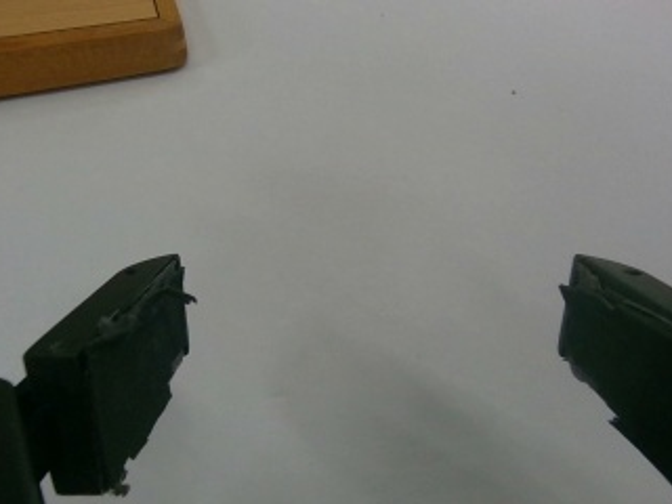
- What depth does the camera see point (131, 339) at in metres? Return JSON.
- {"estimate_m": 0.072}
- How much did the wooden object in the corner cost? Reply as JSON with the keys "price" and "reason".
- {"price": null, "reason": "The price can't be told from the photo."}
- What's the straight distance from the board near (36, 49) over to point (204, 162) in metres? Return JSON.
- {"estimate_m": 0.079}
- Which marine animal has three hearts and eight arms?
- An octopus
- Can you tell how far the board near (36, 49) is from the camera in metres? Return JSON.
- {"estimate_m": 0.175}
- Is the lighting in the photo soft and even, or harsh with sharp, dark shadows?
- Soft and fairly even
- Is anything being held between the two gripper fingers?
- No, nothing
